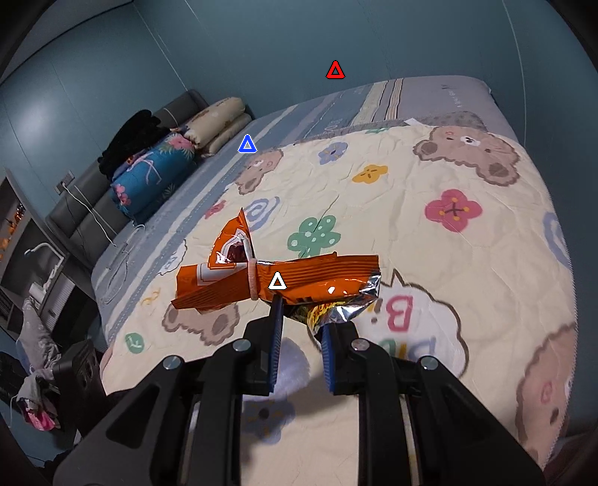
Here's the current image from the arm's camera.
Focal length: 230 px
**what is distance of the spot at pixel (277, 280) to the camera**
4.8 inches

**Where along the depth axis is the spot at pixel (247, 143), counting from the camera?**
48.5 inches

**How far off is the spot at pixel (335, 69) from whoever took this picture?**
46.6 inches

